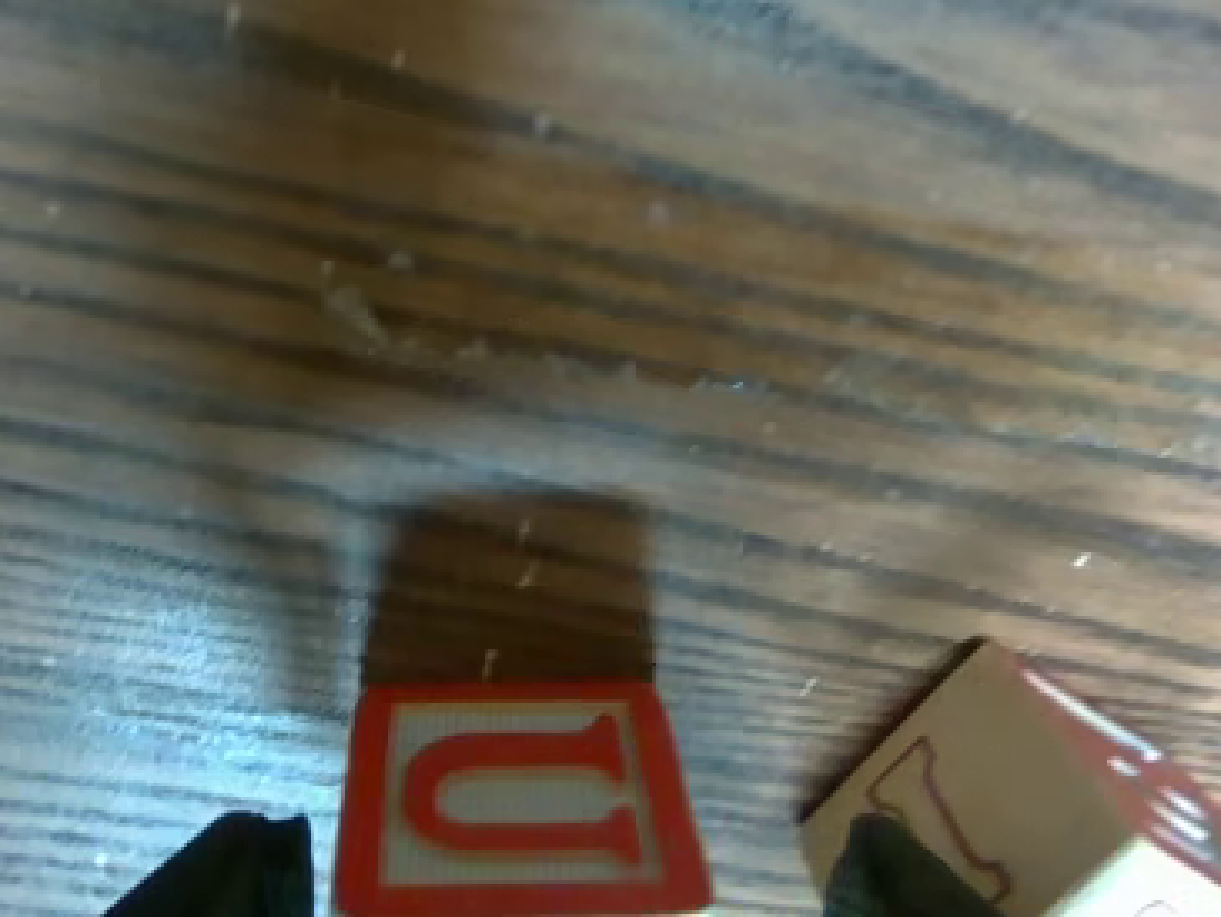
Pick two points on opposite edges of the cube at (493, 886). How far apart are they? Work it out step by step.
True size: about 2.9 cm
Edge pixels: (336, 886), (707, 886)
Size in pixels = 707 - 336 = 371 px
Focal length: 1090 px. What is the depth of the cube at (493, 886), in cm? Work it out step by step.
Depth = focal length * true size / size in pixels = 1090 * 2.9 / 371 = 8.5 cm
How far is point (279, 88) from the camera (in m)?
0.083
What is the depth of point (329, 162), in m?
0.086
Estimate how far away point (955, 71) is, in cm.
8.6
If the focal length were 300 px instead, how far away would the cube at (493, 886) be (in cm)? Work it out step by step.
Depth = focal length * true size / size in pixels = 300 * 2.9 / 371 = 2.3 cm
